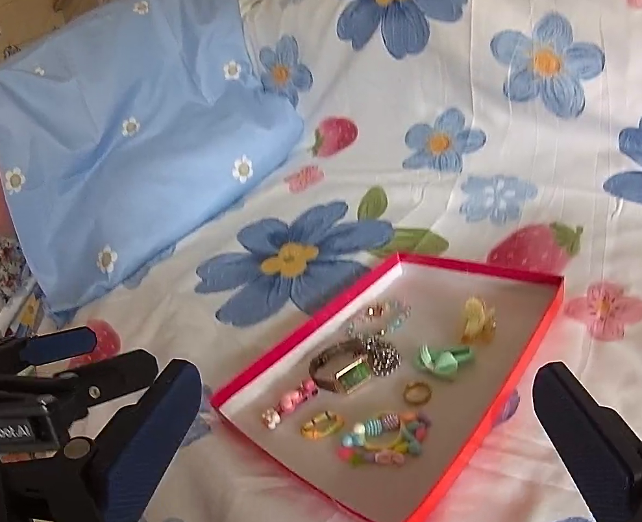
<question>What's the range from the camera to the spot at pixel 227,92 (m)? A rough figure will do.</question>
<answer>0.87 metres</answer>
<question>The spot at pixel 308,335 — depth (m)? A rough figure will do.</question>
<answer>0.41 metres</answer>
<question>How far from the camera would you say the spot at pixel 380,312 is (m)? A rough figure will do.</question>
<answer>0.42 metres</answer>
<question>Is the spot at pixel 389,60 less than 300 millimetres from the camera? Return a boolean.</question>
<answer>false</answer>
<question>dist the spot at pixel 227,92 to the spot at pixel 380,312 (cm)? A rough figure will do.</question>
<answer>70 centimetres</answer>
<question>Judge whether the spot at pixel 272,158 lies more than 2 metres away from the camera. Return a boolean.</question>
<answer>false</answer>
